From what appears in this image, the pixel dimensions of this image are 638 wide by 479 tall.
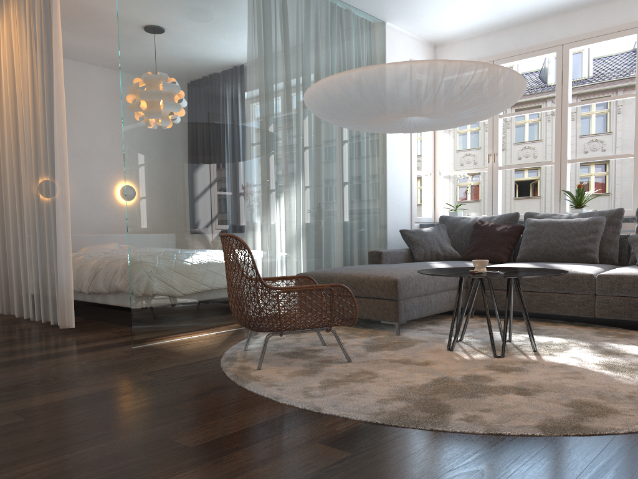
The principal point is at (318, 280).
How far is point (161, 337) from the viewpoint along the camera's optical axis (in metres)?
3.69

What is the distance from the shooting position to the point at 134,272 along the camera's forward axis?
3.52m

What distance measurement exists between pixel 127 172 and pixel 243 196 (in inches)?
37.8

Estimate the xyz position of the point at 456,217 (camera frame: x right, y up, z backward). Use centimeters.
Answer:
(137, 64, -551)

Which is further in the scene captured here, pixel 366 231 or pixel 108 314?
pixel 366 231

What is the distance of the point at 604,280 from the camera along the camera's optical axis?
12.3ft

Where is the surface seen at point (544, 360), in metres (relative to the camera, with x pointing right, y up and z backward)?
(1.20, -0.42, -2.93)

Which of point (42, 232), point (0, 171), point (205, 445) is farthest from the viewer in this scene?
point (0, 171)

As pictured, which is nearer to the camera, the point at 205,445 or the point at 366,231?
the point at 205,445

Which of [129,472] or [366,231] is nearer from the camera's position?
[129,472]

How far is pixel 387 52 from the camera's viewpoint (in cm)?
548

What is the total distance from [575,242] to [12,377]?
411 centimetres

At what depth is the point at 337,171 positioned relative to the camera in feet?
16.3

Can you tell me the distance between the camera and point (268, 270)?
4395mm

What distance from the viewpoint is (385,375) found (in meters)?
2.69

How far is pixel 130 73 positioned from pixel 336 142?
6.61 ft

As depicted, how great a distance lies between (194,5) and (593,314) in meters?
3.49

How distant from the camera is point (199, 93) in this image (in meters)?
3.83

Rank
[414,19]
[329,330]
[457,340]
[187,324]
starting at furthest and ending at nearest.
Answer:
1. [414,19]
2. [187,324]
3. [457,340]
4. [329,330]

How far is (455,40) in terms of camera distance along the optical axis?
5971mm

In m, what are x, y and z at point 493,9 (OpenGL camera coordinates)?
(1.63, 2.55, -5.17)

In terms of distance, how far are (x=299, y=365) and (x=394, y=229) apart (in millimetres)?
3067

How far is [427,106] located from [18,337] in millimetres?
3250
